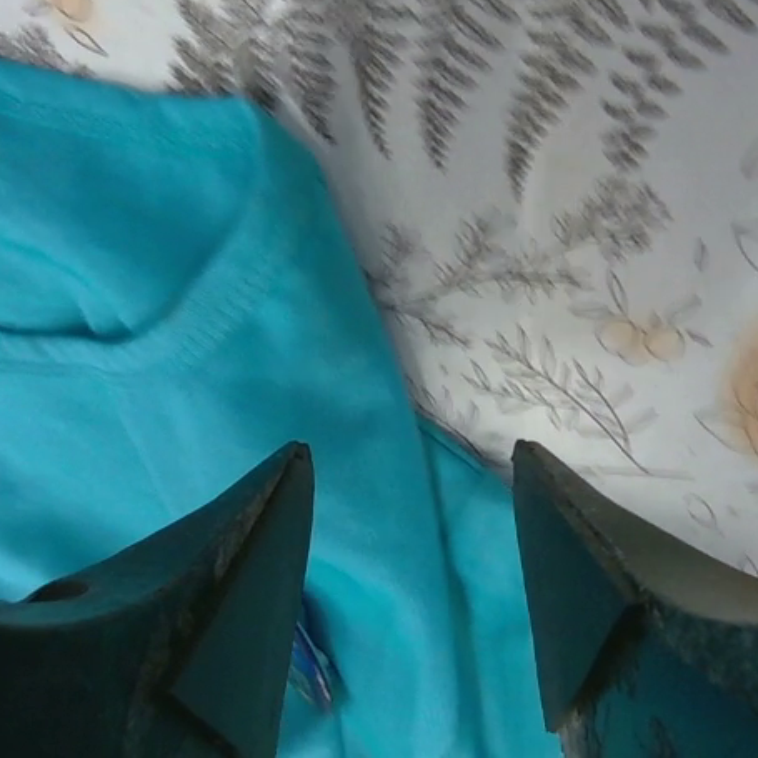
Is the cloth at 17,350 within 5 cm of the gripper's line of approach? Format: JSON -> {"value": false}
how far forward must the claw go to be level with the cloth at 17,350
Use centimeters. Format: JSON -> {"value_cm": 5.6}
